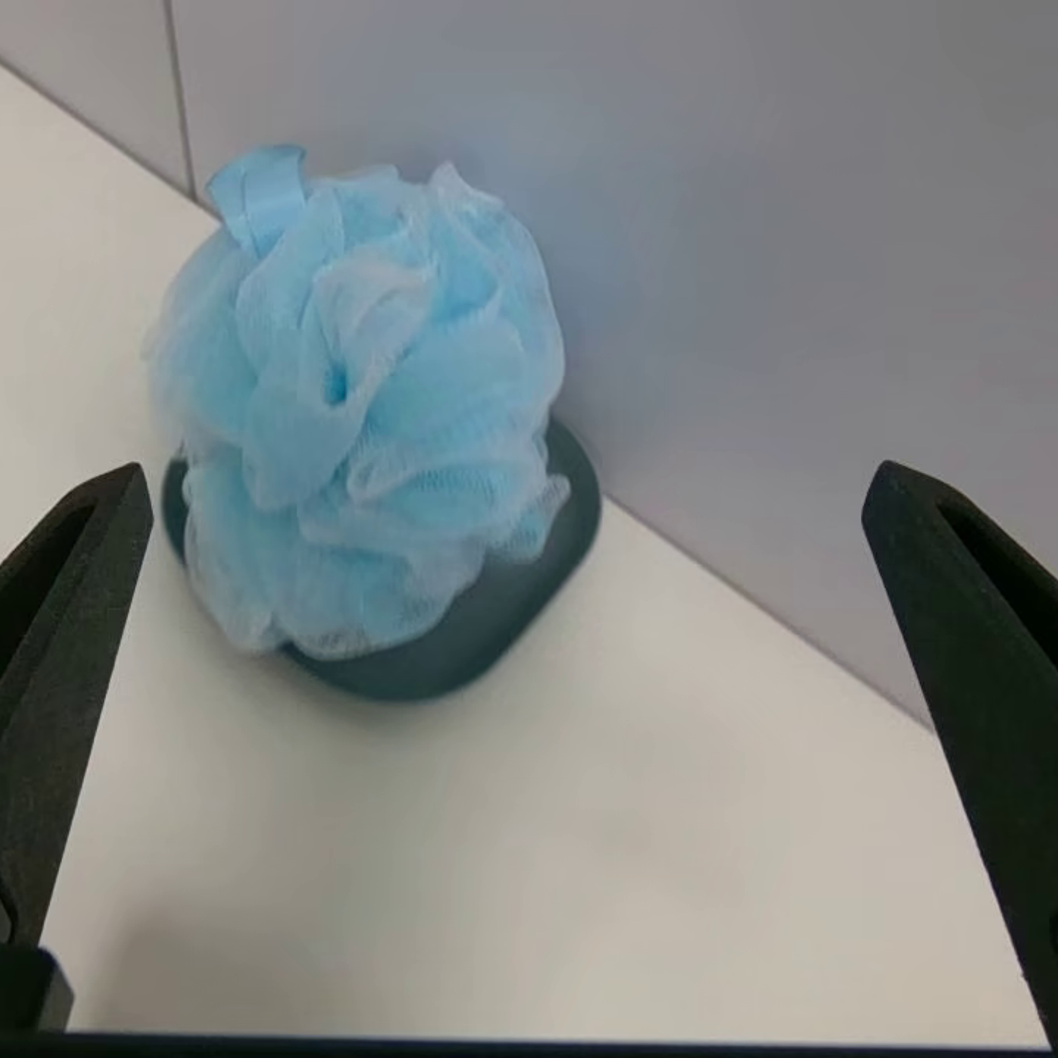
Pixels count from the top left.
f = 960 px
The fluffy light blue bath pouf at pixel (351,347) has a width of 4 in.
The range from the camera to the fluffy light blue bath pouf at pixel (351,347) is 9 in.
